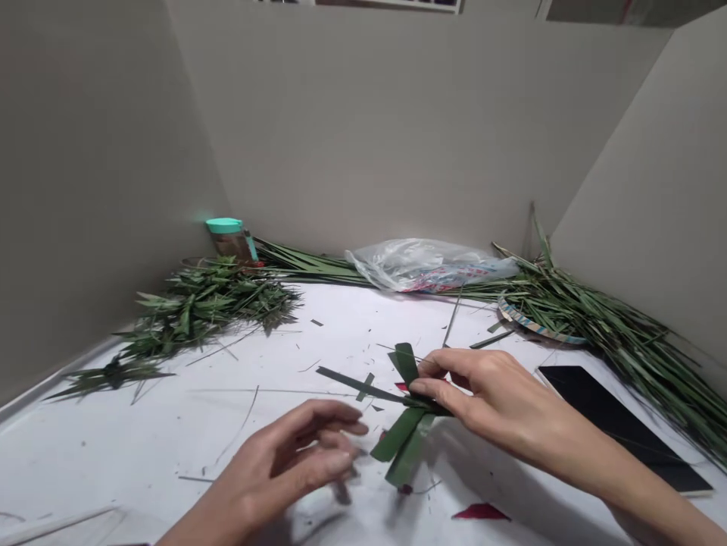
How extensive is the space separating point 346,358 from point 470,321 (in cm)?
25.1

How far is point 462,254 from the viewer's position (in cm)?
56.6

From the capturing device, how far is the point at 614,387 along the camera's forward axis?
1.012 feet

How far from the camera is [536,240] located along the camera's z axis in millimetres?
566

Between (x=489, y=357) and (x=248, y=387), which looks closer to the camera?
(x=489, y=357)

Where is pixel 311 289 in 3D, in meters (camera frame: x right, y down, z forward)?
(-0.116, 0.049, 0.563)

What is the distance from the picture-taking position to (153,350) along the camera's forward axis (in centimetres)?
38.1

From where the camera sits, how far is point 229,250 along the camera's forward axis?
1.861ft

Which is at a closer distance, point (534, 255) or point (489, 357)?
point (489, 357)

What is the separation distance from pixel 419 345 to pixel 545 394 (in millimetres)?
253

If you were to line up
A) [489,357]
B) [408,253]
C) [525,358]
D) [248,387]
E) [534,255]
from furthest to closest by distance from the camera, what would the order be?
[534,255]
[408,253]
[525,358]
[248,387]
[489,357]

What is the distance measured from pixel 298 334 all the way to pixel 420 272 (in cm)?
30.2

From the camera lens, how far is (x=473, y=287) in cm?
53.2

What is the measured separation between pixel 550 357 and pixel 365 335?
0.31 metres

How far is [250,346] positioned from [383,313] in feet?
0.78

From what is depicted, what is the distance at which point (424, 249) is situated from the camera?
0.49 meters

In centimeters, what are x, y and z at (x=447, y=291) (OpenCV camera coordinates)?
(19.0, 5.6, 52.0)

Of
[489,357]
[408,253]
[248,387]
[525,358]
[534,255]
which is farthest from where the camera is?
[534,255]

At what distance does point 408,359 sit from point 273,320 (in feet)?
1.01

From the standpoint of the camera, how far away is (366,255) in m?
0.54

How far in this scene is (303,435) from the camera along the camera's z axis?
0.687 feet

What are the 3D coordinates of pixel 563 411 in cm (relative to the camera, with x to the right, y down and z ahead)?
(12.0, 11.0, 13.2)
